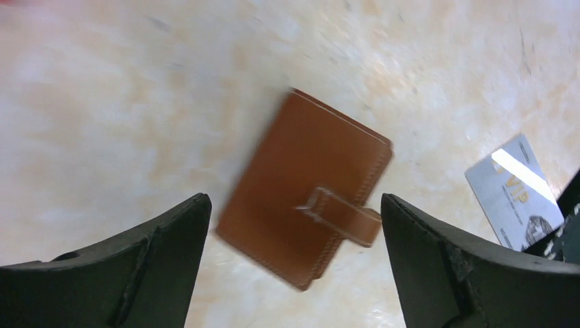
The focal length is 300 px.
Q: Sideways distance, fingertips to the silvery plastic card near (x=514, y=190) in cm? Use a full sentence.
A: The left-right offset of the silvery plastic card near (x=514, y=190) with respect to the end effector is 16.6 centimetres to the right.
Q: how far in front of the tool tip is the silvery plastic card near (x=514, y=190), along the approach
Answer in cm. Use a full sentence.
A: Only counting the approach direction, the silvery plastic card near (x=514, y=190) is forward of the fingertip plane by 4.6 centimetres.
Q: Determine the left-right offset of the closed brown leather card holder near (x=304, y=188) from the fingertips. Answer in cm. Use a full sentence.
A: The sideways correction needed to align the end effector with the closed brown leather card holder near (x=304, y=188) is 0.6 centimetres to the right.
Q: What's the approach distance from the fingertips to the closed brown leather card holder near (x=304, y=188) in cm? Use a full sentence.
A: The approach-axis offset between the TCP and the closed brown leather card holder near (x=304, y=188) is 1.6 centimetres.
